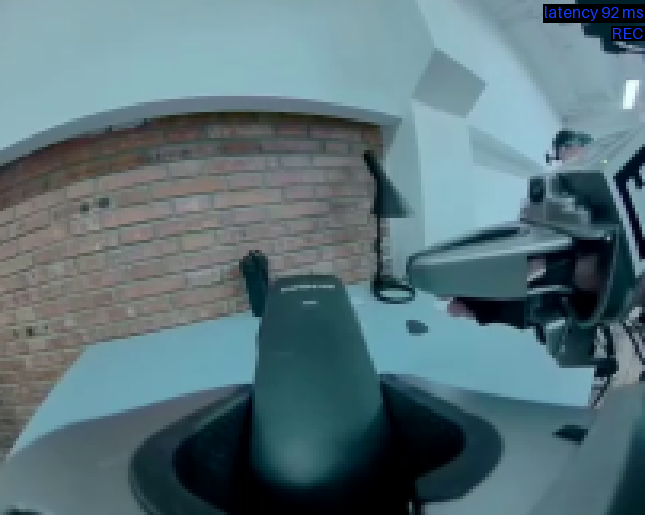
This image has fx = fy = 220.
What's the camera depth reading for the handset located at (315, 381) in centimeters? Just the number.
8.9

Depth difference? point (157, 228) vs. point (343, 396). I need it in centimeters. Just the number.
48.3

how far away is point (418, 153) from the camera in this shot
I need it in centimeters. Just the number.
75.4

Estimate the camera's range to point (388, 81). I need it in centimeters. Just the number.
71.2

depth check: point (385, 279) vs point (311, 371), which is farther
point (385, 279)

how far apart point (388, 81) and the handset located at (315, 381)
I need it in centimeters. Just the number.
100.8

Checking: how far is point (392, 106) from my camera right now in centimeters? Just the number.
73.4

